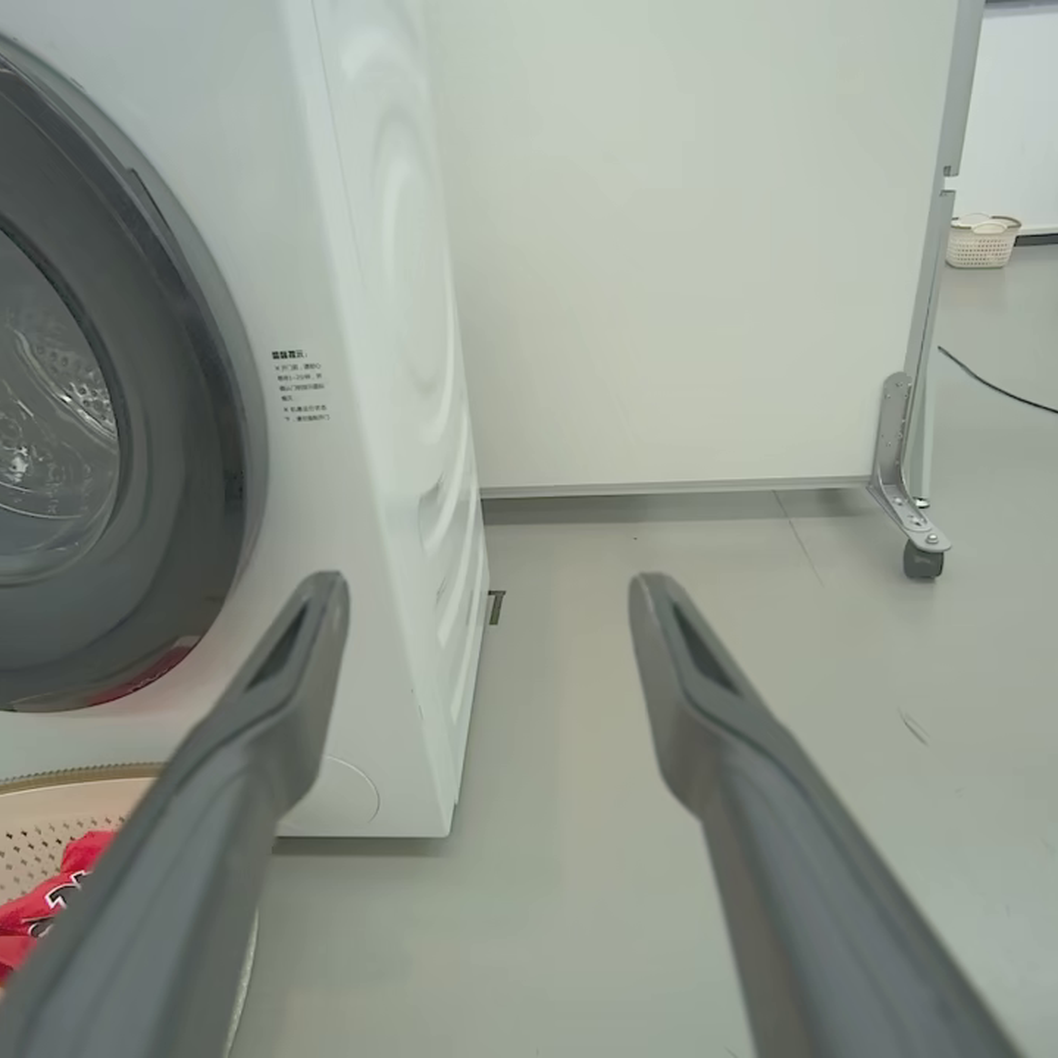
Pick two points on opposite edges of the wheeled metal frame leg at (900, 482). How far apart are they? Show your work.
Physical size ≈ 27.2 cm
Endpoints: (881, 392), (922, 579)
Size in pixels = √((922 - 881)² + (579 - 392)²) = 191 px
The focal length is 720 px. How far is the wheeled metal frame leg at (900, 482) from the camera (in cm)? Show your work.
Depth = focal length × physical size / size in pixels = 720 × 27.2 / 191 = 102.5 cm
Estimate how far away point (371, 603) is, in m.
0.532
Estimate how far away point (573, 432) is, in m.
1.111
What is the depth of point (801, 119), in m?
0.840
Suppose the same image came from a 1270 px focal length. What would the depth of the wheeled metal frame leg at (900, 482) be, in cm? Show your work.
Depth = focal length × physical size / size in pixels = 1270 × 27.2 / 191 = 180.9 cm
